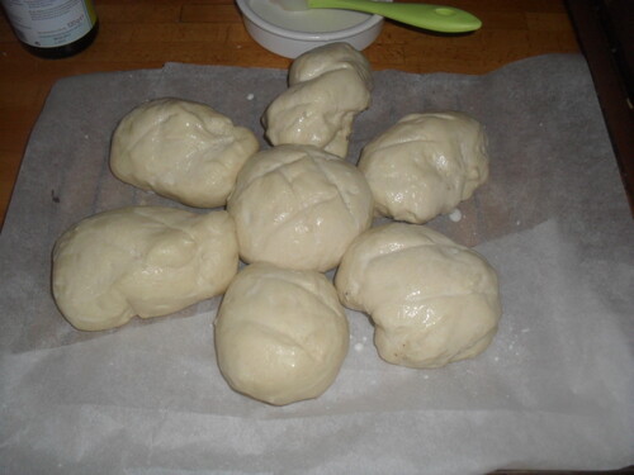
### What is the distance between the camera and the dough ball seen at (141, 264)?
Depth: 52.0 cm.

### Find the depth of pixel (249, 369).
Roughly 49.3 cm from the viewpoint.

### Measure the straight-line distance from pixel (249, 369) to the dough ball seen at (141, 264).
About 9.5 cm, straight-line.

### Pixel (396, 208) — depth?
I'd say 55.8 cm.

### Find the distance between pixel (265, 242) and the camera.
It's roughly 53.0 cm from the lens.

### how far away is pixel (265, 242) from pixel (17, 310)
That's roughly 16.7 cm.

